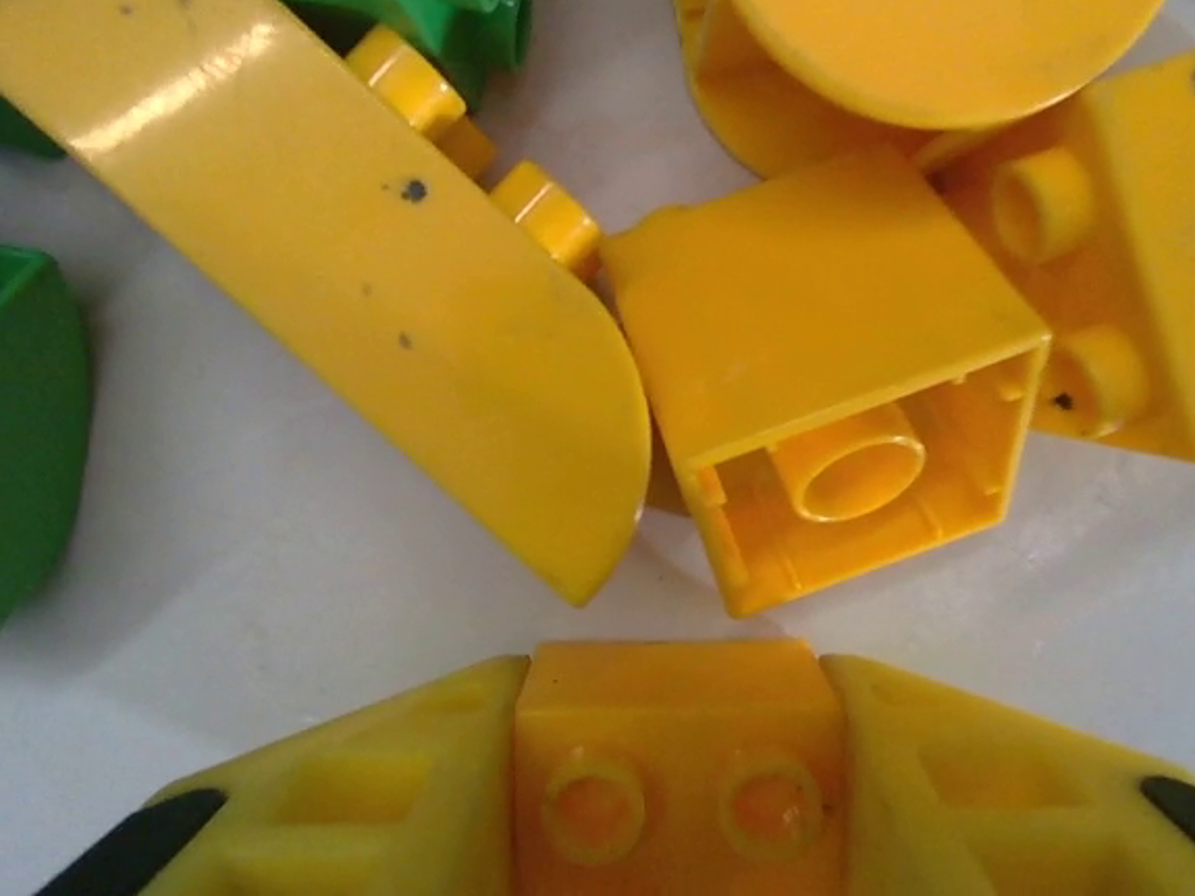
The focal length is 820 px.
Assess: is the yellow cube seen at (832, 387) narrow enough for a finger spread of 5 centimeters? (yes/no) yes
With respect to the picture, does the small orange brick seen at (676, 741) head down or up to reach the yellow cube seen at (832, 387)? up
